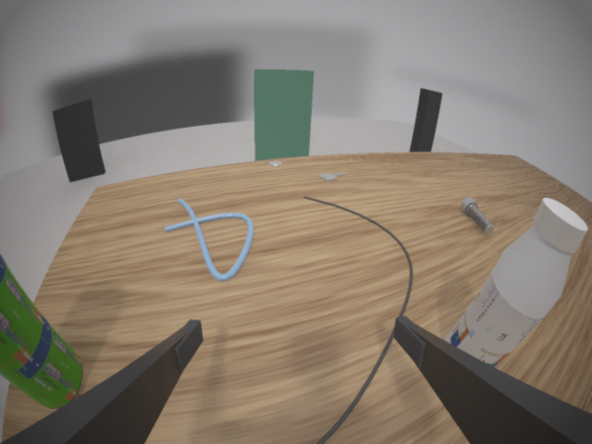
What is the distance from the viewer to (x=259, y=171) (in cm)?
39.8

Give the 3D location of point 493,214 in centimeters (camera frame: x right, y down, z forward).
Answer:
(31.3, -1.2, 32.3)

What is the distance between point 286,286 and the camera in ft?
0.665

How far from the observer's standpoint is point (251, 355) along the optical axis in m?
0.149

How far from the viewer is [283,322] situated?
6.81 inches

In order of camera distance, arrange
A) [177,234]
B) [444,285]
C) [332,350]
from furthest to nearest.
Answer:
1. [177,234]
2. [444,285]
3. [332,350]

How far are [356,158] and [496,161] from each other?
0.526m

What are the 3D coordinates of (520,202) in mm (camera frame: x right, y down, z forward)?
(449, -40, 374)

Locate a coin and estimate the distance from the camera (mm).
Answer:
(275, 164), 422 mm

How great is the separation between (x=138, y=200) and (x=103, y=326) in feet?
0.692

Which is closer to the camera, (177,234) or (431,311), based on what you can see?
(431,311)

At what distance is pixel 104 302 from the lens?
0.168 meters

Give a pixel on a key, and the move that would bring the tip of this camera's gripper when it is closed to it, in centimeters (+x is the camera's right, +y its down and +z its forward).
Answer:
(330, 177), offset (5.1, -12.5, 25.9)

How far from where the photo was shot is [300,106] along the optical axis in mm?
1765

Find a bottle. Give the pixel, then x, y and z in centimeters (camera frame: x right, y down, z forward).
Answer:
(521, 286), at (10.9, 3.1, 8.7)

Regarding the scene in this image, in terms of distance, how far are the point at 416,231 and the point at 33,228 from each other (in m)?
2.681

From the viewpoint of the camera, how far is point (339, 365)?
0.475 ft

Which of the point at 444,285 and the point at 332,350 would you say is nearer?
the point at 332,350

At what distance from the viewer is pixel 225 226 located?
26.9 centimetres

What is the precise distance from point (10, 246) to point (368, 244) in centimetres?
262.2

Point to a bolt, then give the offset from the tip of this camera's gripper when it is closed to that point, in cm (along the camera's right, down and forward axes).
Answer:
(477, 216), offset (23.8, -6.4, 15.7)
